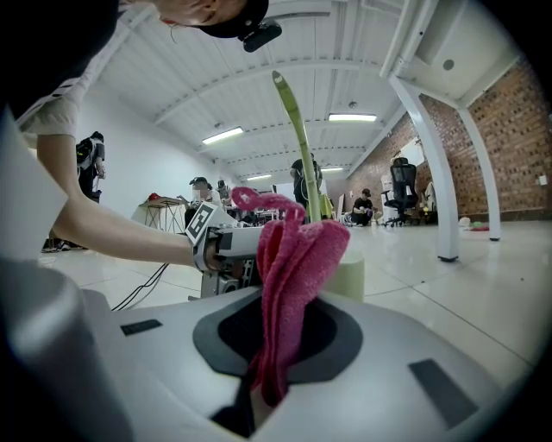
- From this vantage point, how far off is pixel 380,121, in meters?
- 2.56 meters.
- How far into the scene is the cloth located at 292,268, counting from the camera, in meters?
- 0.07 meters.
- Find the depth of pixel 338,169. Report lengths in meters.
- 5.32 meters.
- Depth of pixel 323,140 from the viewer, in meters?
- 3.84 meters.
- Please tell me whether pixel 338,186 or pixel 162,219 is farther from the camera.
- Pixel 338,186.
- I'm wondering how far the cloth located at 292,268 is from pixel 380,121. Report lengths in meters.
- 4.71 meters.
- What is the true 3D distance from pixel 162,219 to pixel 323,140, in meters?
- 5.14 meters.
